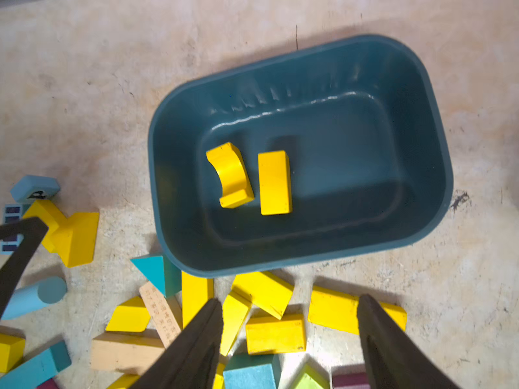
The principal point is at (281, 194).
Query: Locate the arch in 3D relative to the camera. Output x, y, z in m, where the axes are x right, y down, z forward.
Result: (-0.060, -0.017, 0.233)
